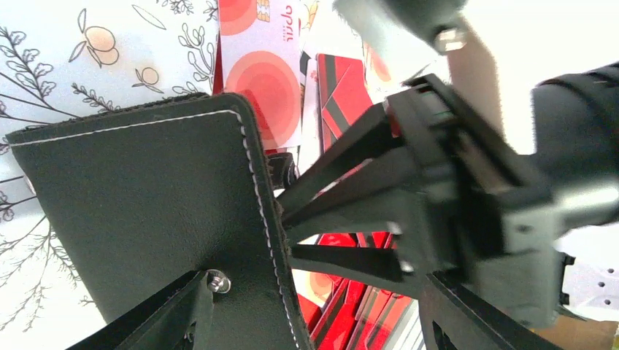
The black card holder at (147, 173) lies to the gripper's left.
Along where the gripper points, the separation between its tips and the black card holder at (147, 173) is 9 millimetres.
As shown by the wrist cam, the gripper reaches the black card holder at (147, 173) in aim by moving up.
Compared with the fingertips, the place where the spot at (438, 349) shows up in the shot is lower.
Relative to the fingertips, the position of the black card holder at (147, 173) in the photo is higher.
